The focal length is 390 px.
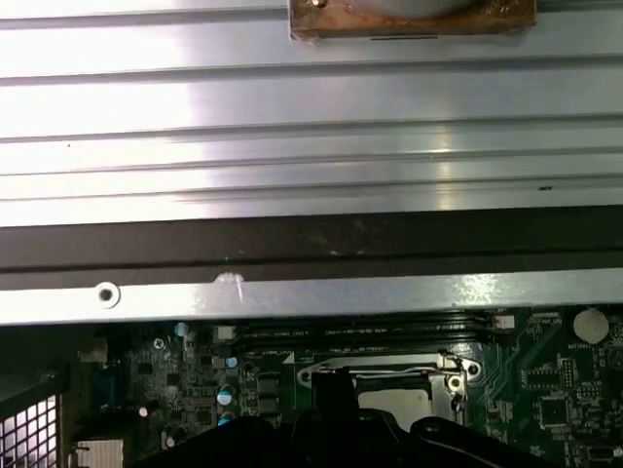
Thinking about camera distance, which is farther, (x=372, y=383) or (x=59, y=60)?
(x=59, y=60)

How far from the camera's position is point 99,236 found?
70 millimetres

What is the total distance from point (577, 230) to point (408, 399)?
0.16m

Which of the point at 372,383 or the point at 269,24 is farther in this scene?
the point at 269,24

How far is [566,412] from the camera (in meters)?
0.22

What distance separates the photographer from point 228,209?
0.25 meters

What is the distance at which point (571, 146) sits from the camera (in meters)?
0.26

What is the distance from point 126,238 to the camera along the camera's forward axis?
70mm

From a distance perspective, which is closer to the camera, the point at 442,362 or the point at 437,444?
the point at 437,444

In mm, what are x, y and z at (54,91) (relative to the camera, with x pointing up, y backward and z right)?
(96, -251, -167)

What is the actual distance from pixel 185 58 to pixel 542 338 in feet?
0.91

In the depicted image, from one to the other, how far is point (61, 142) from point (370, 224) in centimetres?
25.9

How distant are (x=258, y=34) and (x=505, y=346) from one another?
244 millimetres

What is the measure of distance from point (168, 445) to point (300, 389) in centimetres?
7.6

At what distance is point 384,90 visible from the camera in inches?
9.96

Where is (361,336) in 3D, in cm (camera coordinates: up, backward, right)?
(-5.5, -21.6, 2.9)

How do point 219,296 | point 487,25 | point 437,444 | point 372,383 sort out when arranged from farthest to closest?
point 487,25 → point 372,383 → point 437,444 → point 219,296

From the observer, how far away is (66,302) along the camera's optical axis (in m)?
0.07

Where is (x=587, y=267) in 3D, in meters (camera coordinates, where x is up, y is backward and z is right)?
(-0.006, -0.072, 0.052)

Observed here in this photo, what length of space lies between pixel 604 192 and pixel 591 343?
105 mm

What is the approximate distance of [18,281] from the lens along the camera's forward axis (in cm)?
7.1

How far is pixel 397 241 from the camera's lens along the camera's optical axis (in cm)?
7.0

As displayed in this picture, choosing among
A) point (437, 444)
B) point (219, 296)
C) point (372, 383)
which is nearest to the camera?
point (219, 296)
